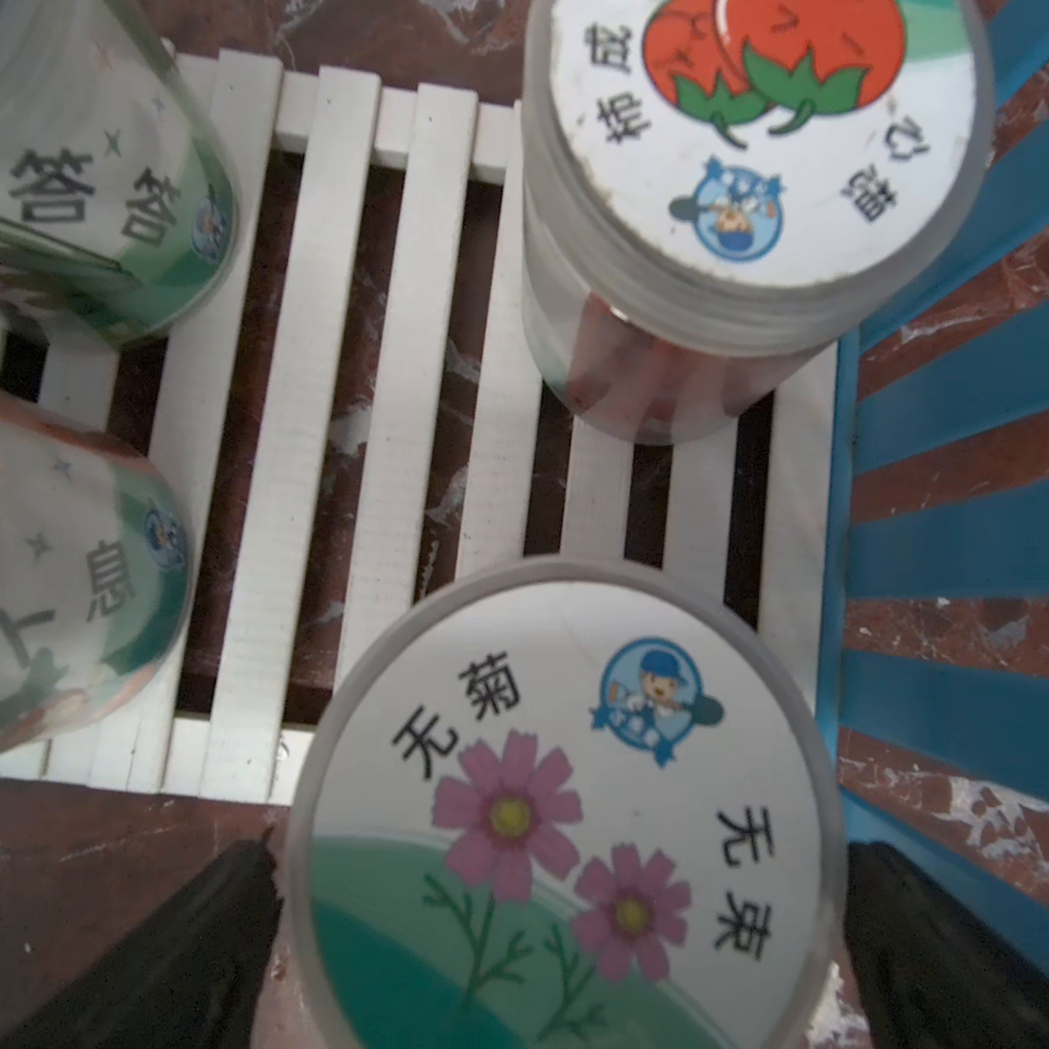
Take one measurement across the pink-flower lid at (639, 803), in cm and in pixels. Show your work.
Actual size ≈ 7.3 cm
Edge pixels: (295, 803), (837, 803)
Size in pixels = 837 - 295 = 542 px
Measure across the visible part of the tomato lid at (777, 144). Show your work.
Actual size ≈ 7.0 cm
Edge pixels: (567, 144), (969, 144)
Size in pixels = 969 - 567 = 402 px
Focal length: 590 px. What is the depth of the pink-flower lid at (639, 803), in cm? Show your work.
Depth = focal length · actual size / size in pixels = 590 · 7.3 / 542 = 7.9 cm
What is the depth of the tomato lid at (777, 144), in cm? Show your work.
Depth = focal length · actual size / size in pixels = 590 · 7.0 / 402 = 10.3 cm
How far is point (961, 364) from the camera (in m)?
0.14
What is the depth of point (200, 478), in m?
0.17
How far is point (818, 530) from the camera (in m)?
0.18
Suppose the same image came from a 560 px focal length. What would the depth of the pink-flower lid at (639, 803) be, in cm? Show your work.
Depth = focal length · actual size / size in pixels = 560 · 7.3 / 542 = 7.5 cm
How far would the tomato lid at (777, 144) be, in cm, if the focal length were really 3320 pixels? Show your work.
Depth = focal length · actual size / size in pixels = 3320 · 7.0 / 402 = 57.8 cm
